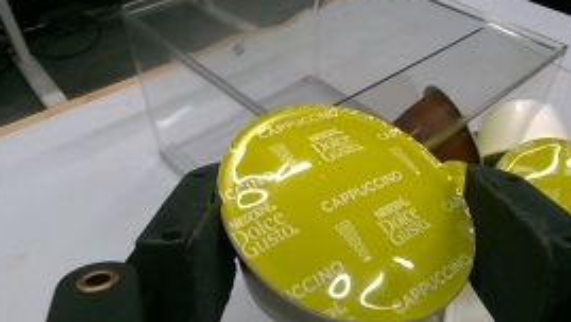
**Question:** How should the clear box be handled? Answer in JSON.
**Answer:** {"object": "clear box", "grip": "gentle", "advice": "avoid knocking or scratching the transparent walls"}

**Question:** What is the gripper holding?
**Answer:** The gripper is holding a coffee capsule with a yellow-green cappuccino lid.

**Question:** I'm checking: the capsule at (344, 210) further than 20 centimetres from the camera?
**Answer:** no

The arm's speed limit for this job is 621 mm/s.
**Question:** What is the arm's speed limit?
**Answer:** The arm's speed limit is 621 mm/s.

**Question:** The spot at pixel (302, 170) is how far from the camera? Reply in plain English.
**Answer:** Close to 9.0 centimetres.

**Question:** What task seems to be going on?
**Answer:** The robot seems to be picking up coffee capsules, perhaps to put them in the clear box.

